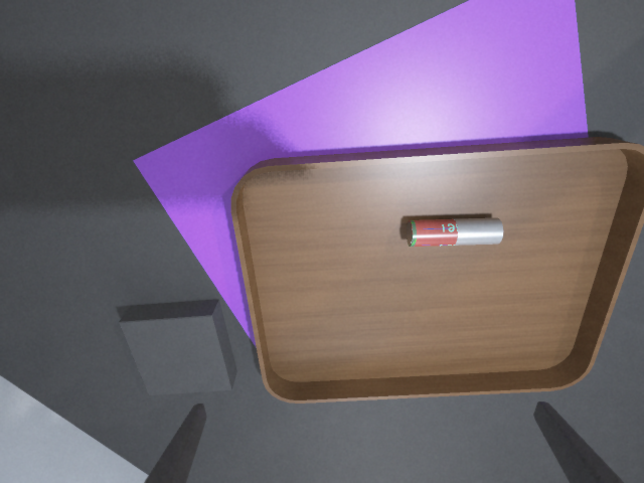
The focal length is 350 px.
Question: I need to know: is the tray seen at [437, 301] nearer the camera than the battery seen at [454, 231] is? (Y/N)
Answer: N.

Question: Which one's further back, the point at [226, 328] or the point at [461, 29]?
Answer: Between the point at [461, 29] and the point at [226, 328], the one that lies farther from the camera is the point at [226, 328].

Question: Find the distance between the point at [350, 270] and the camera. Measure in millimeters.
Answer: The point at [350, 270] sits 305 millimetres from the camera.

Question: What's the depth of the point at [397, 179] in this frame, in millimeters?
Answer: The distance between the camera and the point at [397, 179] comes out to 271 millimetres.

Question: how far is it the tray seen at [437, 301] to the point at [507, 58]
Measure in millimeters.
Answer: A straight line from the tray seen at [437, 301] to the point at [507, 58] would be 198 millimetres long.

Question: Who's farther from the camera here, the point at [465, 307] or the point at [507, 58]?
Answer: Of the point at [465, 307] and the point at [507, 58], the one sitting further away is the point at [465, 307].

